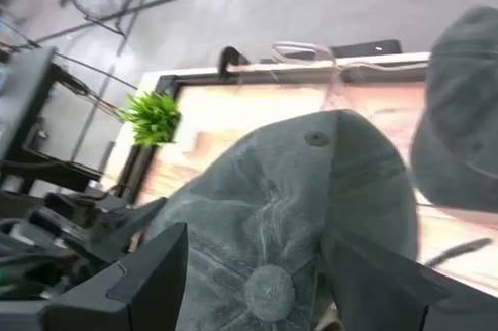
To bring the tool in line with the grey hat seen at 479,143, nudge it right.
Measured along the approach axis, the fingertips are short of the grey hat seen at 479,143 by 0.157 m.
